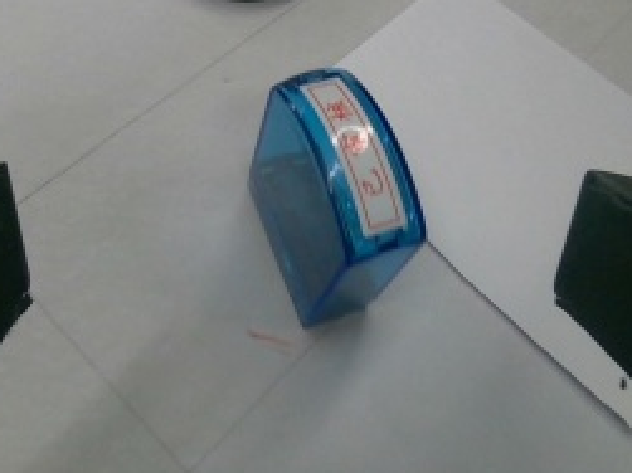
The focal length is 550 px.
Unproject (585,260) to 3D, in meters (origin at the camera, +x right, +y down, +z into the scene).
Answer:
(0.040, 0.004, 0.087)

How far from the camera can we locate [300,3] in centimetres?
20.2

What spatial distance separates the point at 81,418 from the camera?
0.13 meters

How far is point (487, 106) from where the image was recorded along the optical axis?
7.82 inches

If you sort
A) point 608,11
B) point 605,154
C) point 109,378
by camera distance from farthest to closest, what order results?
point 608,11, point 605,154, point 109,378

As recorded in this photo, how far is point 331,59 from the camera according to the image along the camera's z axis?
0.637 ft

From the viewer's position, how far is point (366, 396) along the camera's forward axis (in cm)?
14.9

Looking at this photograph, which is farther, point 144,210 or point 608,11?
point 608,11

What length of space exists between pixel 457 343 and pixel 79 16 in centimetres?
16.4

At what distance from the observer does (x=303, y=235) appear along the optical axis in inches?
5.23

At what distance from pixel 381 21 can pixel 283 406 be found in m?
0.14

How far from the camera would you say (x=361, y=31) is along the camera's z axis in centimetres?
20.2

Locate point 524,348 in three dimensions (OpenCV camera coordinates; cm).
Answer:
(5.9, 3.2, 16.4)

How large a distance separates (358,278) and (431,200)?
6.3cm

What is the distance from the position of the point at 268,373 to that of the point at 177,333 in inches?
1.06

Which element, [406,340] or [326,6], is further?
[326,6]

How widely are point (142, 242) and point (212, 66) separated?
68 mm

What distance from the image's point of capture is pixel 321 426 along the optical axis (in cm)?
14.4

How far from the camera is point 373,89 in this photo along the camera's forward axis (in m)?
0.19

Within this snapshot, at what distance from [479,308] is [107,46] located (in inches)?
5.78

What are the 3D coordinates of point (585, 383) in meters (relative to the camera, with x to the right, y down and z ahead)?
(0.075, 0.042, 0.163)

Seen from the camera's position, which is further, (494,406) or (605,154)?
(605,154)

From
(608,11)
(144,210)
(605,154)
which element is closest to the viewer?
(144,210)
